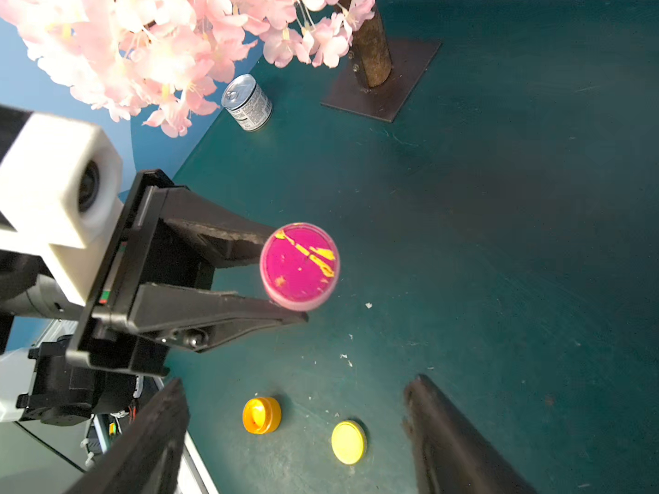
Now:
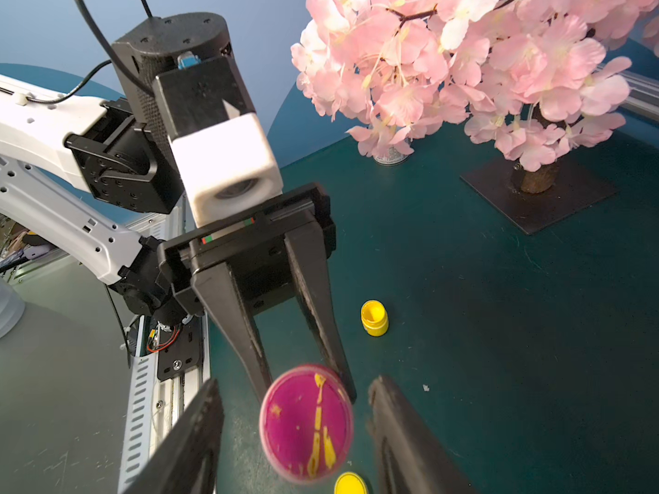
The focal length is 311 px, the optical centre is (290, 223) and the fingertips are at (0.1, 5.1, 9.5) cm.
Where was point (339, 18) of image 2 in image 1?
[38, 9]
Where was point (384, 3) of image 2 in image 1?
out of view
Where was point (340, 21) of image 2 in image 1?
[43, 11]
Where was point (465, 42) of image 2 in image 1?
out of view
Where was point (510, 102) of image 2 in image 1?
[282, 11]
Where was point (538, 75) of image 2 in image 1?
out of view
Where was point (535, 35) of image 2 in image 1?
out of view
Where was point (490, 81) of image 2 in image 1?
[256, 0]
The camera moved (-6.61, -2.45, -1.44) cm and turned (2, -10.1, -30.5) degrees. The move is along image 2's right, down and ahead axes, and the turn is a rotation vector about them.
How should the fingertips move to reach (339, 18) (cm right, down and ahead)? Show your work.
In image 1: (38, 9)
Lens distortion: small
Without the rotation = (38, 9) rotated by (-2, 10.1, 30.5) degrees = (240, -33)
Shift in x = 240 − 339 = -99 px
Pixels from centre = 240 − 290 = -50 px
Depth = (focal length × move right − pixels from centre × move ahead) ÷ shift = (311 × (-6.61) − (-50) × (-1.44)) ÷ (-99) = (-2055.71 − 72) ÷ (-99) = -2127.71 ÷ (-99) = 21.5 cm
Right of the camera ≈ 3.4 cm
Down from the camera ≈ -13.2 cm
Offset = (right, down, depth) − fingertips = (3.4, -13.2, 21.5) − (0.1, 5.1, 9.5) = (3.3, -18.3, 12.0) cm
If I closed now, would that point be between the fingertips? no
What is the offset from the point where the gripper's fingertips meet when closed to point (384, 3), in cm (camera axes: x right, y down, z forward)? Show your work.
In image 1: out of view, so can't triangulate
Depth by eye ≈ 21.8 cm
Right of the camera ≈ 6.6 cm
Down from the camera ≈ -14.3 cm
Offset = (right, down, depth) − fingertips = (6.6, -14.3, 21.8) − (0.1, 5.1, 9.5) = (6.5, -19.4, 12.3) cm
If I closed now, would that point be between the fingertips? no
